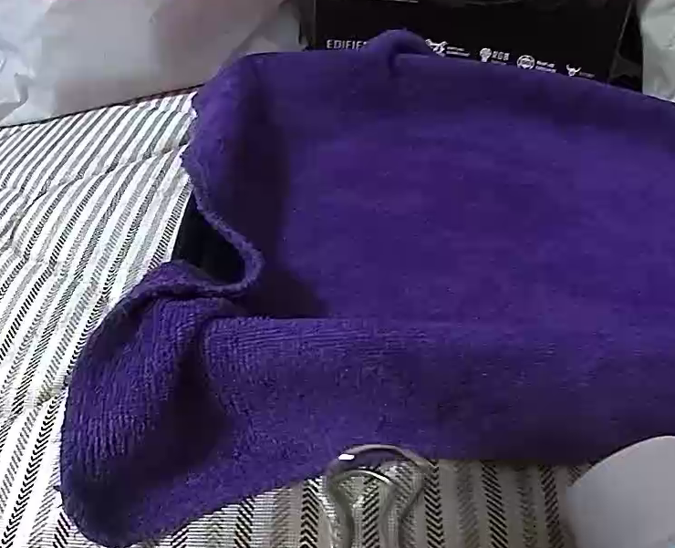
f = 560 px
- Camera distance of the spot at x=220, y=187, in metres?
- It's about 0.175m away.
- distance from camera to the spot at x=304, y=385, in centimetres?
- 12.3cm, roughly.
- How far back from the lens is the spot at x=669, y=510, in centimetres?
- Close to 9.4cm.
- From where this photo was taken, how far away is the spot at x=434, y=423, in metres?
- Somewhere near 0.130m.
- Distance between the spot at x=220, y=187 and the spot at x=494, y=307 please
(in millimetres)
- Best guess: 95mm.
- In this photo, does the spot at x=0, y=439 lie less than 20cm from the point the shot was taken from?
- Yes
